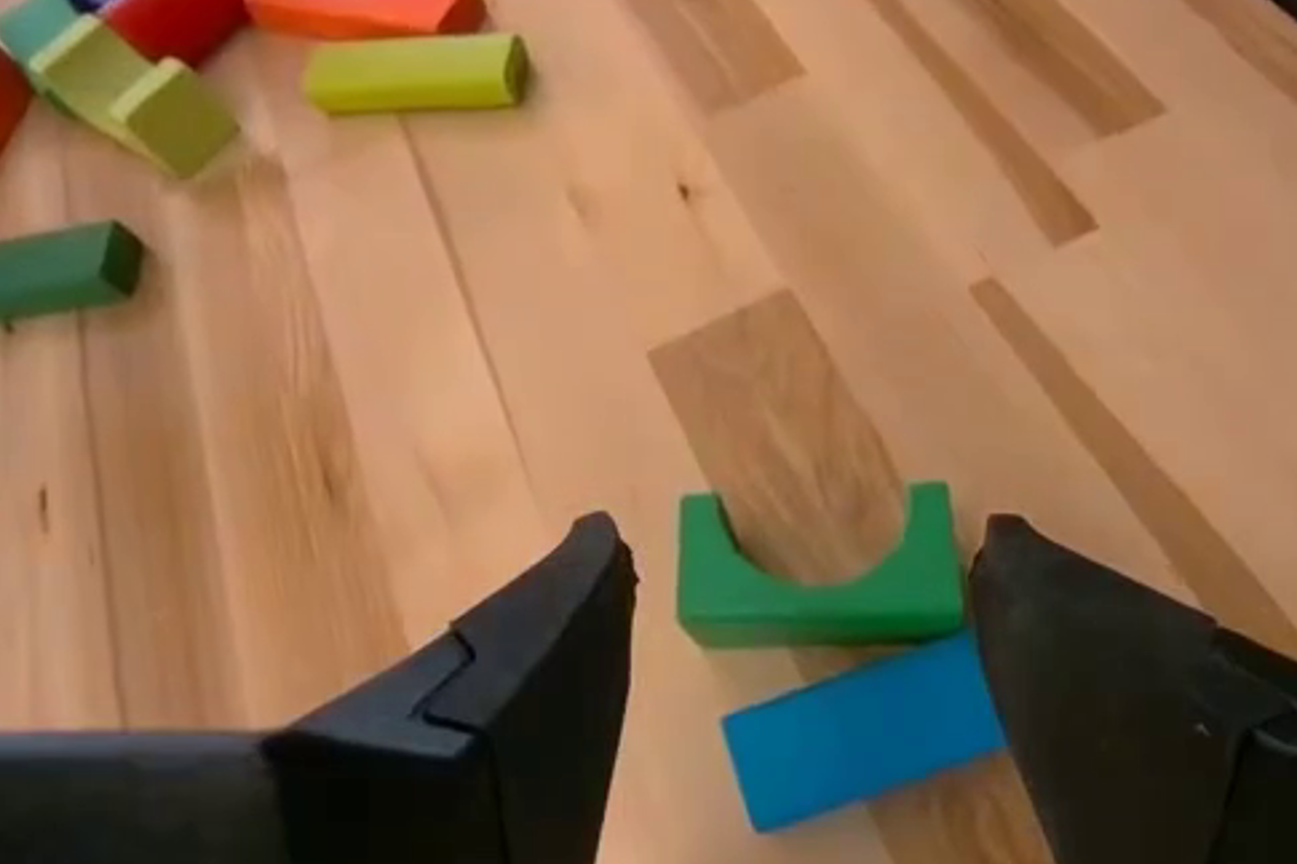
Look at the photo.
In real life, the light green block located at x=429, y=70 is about 8 cm long.
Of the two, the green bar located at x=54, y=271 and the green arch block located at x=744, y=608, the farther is the green bar.
